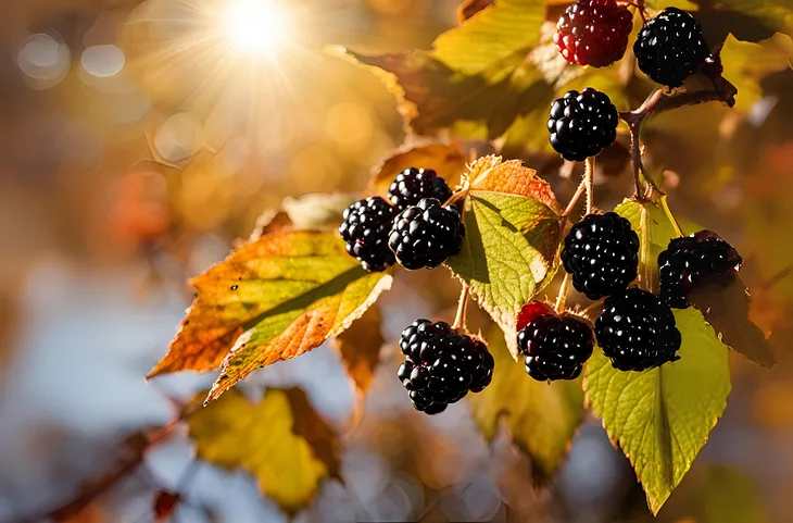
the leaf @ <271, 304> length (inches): 3
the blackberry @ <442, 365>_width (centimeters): 2
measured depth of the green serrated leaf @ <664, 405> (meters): 0.29
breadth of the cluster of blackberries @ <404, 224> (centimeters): 3
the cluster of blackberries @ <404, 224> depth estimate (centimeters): 28
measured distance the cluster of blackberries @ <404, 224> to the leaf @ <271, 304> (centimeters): 5
